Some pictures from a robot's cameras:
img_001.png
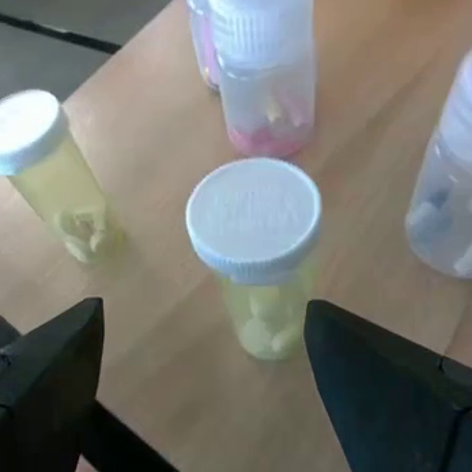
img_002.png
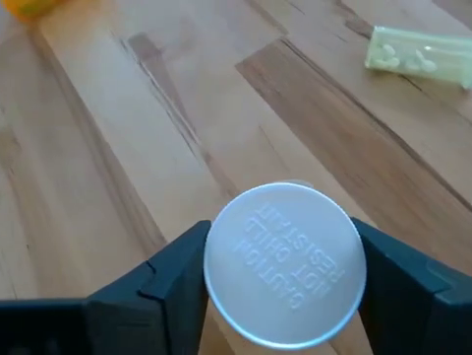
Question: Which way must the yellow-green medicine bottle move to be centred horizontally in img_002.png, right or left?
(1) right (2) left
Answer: 2

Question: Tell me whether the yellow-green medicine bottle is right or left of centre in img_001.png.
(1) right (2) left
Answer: 2

